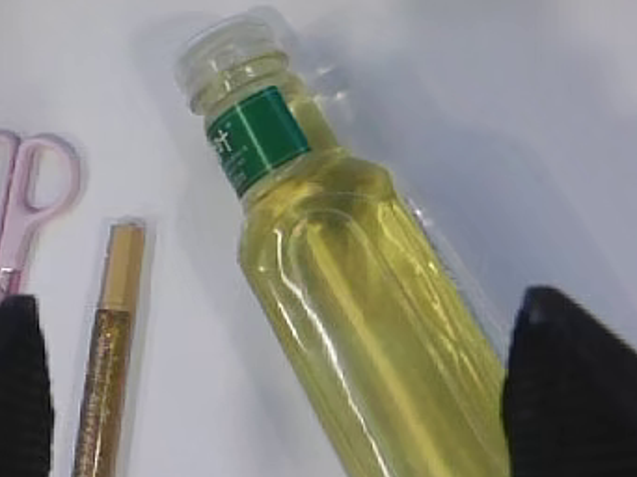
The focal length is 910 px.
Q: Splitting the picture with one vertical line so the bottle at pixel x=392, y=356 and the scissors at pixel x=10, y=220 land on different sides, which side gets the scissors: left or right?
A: left
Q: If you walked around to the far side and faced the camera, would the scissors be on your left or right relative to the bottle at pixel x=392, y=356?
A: right
